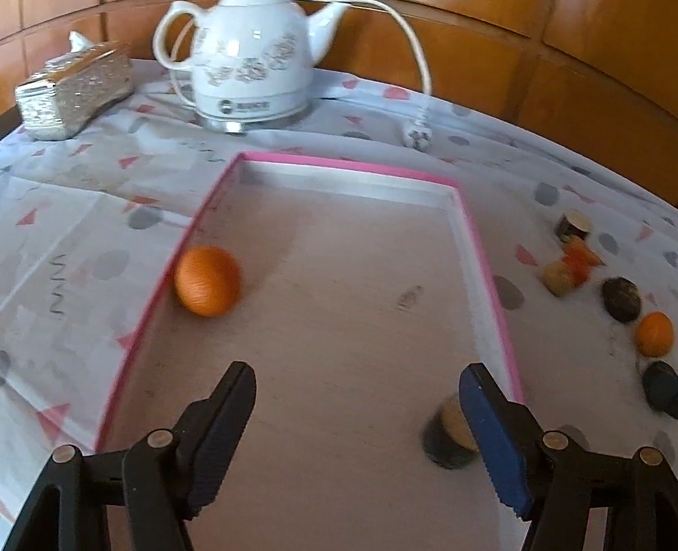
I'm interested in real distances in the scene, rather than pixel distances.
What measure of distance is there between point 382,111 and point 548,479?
476 mm

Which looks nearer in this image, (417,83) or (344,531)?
(344,531)

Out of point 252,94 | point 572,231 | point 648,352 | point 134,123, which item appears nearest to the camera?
point 648,352

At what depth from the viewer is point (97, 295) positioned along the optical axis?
0.204 meters

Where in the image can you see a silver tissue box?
[71, 90]

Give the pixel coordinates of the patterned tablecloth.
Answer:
[40,238]

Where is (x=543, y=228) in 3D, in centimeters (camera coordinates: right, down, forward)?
(20.5, -4.7, 31.5)

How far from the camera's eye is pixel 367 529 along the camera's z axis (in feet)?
0.429

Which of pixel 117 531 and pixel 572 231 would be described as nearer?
pixel 117 531

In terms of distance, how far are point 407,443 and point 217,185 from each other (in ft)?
0.693

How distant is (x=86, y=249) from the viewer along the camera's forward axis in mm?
230

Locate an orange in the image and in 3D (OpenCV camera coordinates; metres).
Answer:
(206,280), at (-0.070, 0.003, 0.180)

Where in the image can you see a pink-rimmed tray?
(482, 249)

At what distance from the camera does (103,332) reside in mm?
186

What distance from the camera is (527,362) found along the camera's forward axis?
204mm

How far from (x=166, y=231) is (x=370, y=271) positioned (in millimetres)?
158

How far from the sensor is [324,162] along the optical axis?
28.7 cm

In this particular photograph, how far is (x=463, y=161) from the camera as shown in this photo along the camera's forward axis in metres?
0.362

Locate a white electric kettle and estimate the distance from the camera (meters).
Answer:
(249, 52), 0.312 meters

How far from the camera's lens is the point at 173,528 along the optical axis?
4.5cm

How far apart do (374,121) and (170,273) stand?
337 millimetres

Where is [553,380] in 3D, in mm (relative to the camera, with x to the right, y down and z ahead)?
(140, 70, 197)
